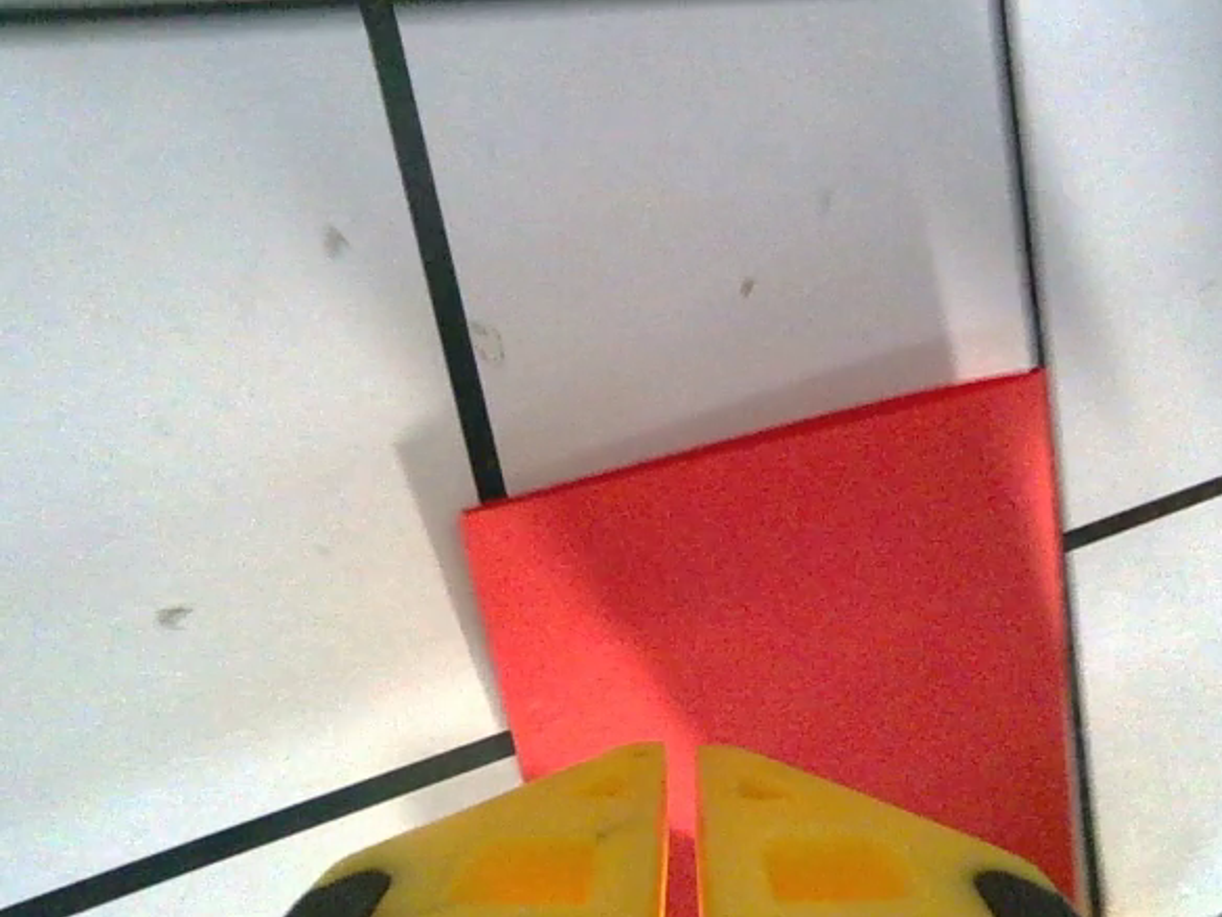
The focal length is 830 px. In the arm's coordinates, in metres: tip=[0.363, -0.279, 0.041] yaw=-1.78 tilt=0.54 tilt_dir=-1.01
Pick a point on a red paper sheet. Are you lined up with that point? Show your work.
Red paper sheet: pixel (825, 593)
Spot straight below the gripper: (591, 693)
Gap right in the picture ≈ 0.040 m
Gap up in the picture ≈ 0.012 m
Picture right, in the arm's axes = (cos(yaw), sin(yaw)) = (cos(-1.78), sin(-1.78)) = (-0.208, -0.978)
Picture up, in the arm's axes = (-sin(yaw), cos(yaw)) = (0.978, -0.208)
Move = gap right × picture right + gap up × picture up = 0.040 × (-0.208, -0.978) + 0.012 × (0.978, -0.208) = (0.003, -0.042) m
Goal = tip + move = (0.363, -0.279) + (0.003, -0.042) = (0.366, -0.321) m
Distance to move = √(0.003² + (-0.042)²) = 0.042 m
Lined up (within 0.02 m)? 0.042 ≥ 0.02, so no
